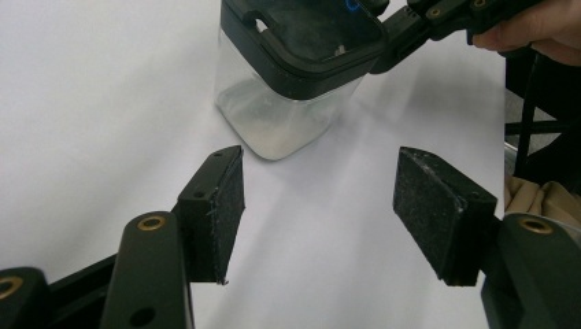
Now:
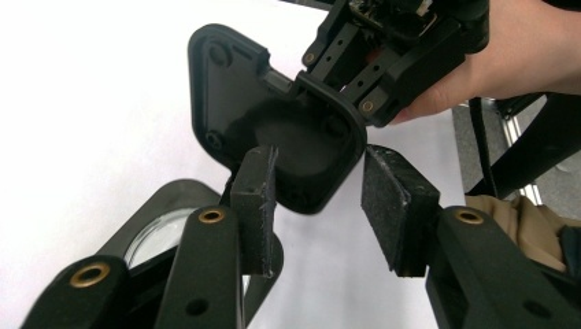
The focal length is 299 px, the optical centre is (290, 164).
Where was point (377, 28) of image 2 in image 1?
out of view
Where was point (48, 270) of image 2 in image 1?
[124, 59]
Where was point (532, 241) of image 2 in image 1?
[560, 210]
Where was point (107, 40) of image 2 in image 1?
out of view
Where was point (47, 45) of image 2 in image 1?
out of view
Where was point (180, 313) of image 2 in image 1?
on the gripper
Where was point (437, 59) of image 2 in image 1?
out of view
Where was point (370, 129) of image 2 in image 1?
[427, 62]
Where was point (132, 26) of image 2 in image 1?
out of view
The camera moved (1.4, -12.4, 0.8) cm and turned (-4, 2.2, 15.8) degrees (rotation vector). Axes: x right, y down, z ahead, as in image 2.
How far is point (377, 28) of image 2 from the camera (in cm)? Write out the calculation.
In image 1: out of view, so can't triangulate
Estimated depth ≈ 14.4 cm
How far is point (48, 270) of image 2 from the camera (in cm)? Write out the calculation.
In image 1: (124, 59)
Lens distortion: small
Corrected for the turn = (124, 59) rotated by (4, -2.2, -15.8) degrees = (78, 86)
Shift in y = 86 − 270 = -184 px
Pixels from centre = 86 − 164 = -78 px
Depth = (focal length × move down − pixels from centre × move ahead) / shift = (299 × (-12.4) − (-78) × 0.8) / (-184) = (-3707.6 − (-62.4)) / (-184) = -3645.2 / (-184) = 19.8 cm
